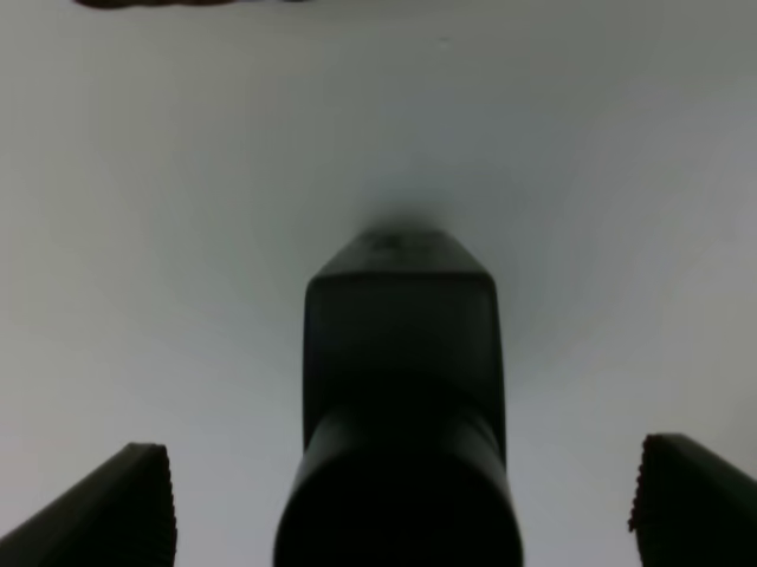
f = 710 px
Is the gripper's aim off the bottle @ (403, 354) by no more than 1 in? Yes.
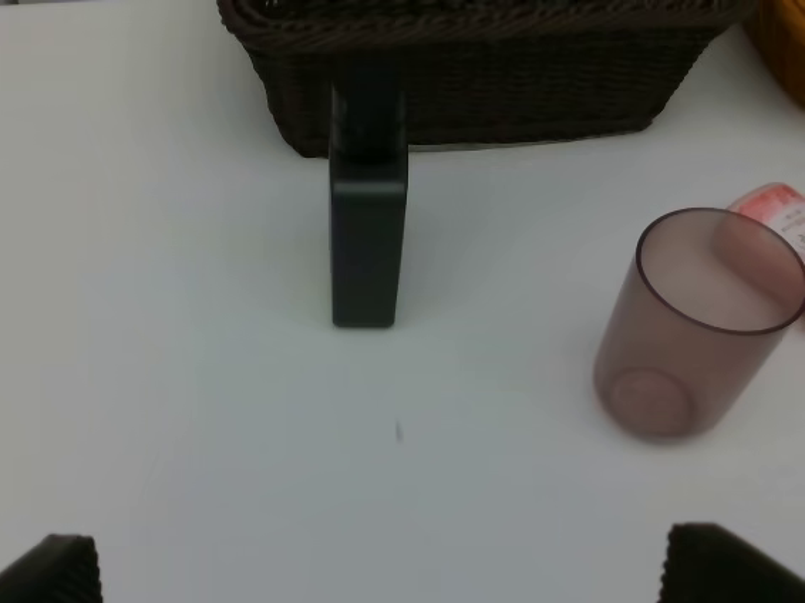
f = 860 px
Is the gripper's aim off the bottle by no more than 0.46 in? No.
